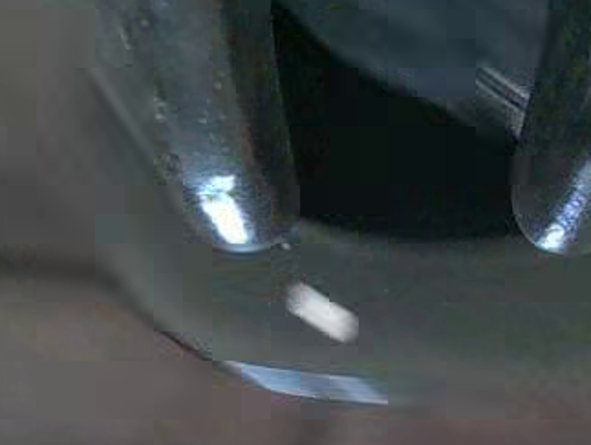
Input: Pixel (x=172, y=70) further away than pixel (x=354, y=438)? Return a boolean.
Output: false
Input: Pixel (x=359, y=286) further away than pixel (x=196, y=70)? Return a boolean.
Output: true
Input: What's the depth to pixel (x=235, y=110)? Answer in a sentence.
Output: Pixel (x=235, y=110) sits about 71 mm away.
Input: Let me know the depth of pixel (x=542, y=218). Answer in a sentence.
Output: It's roughly 89 mm from the lens.
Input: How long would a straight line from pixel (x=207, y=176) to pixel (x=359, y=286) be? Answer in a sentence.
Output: My estimate is 361 mm.
